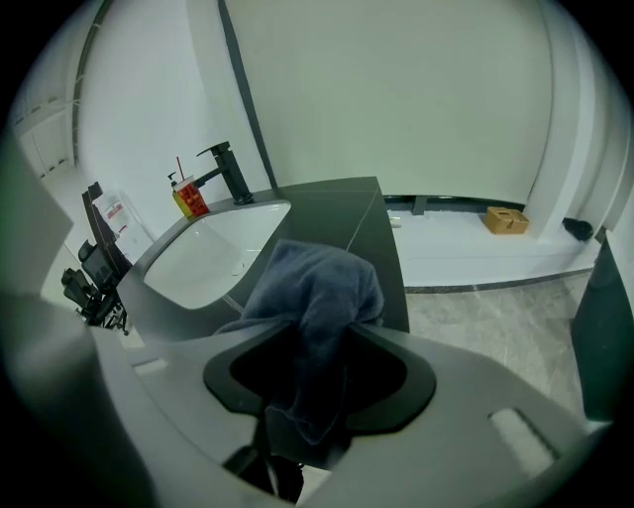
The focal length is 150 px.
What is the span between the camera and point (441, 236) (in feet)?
2.019

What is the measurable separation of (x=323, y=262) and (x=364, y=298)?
3.9 cm

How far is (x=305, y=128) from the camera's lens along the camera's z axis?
0.528 metres

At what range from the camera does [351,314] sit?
0.302 feet

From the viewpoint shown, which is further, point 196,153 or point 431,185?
point 431,185

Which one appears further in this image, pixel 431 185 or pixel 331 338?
pixel 431 185

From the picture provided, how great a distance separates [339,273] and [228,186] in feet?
1.439

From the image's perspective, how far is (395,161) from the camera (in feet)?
1.796

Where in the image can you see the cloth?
(320,289)

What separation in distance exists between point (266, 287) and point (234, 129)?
2.304ft

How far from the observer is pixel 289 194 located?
34.7 cm

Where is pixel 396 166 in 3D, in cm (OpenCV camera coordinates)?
(33.2, -37.3, 56.2)

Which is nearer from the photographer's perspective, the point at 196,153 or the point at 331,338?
the point at 331,338

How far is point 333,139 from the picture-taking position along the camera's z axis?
54.5 centimetres

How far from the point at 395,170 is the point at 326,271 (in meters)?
0.686

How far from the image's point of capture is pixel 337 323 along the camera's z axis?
0.087 metres

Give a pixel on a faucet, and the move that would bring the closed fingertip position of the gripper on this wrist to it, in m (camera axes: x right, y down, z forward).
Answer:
(229,168), offset (-0.247, -0.281, 0.234)

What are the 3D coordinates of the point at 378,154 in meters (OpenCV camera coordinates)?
(0.246, -0.412, 0.547)

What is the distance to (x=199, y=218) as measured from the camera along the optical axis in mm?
437
